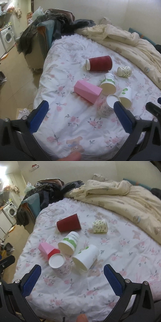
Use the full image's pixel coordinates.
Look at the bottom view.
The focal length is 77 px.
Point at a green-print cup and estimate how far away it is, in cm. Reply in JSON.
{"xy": [69, 242], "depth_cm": 27.9}
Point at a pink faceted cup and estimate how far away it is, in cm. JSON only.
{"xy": [47, 249], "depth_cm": 28.4}
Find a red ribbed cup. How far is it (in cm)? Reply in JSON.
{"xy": [68, 224], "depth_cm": 36.9}
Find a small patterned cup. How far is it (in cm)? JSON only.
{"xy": [100, 226], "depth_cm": 32.8}
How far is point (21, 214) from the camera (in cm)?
72.8
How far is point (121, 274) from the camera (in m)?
0.20
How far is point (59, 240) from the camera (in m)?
0.38
